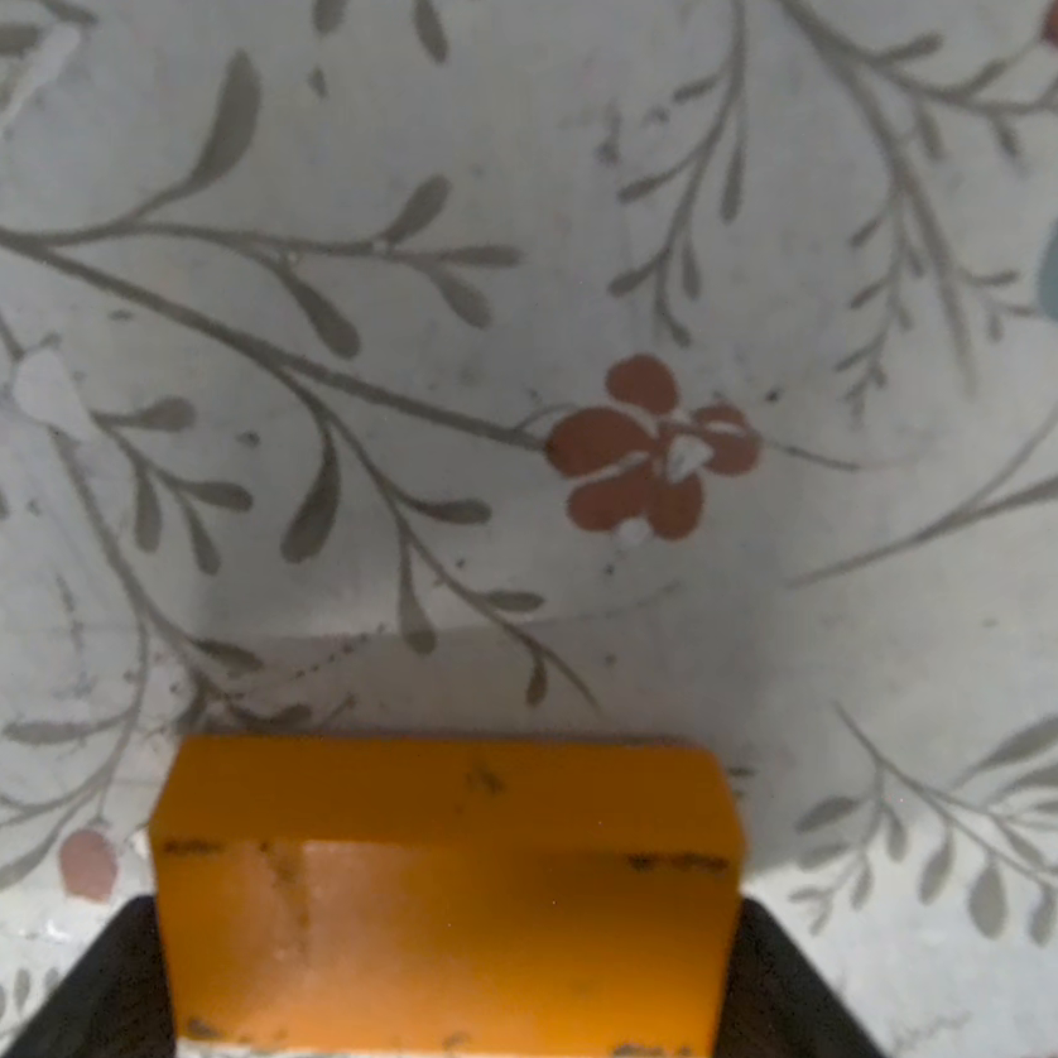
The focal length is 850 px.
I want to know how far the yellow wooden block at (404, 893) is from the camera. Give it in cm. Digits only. 8.3
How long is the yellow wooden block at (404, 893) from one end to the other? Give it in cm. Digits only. 5.7
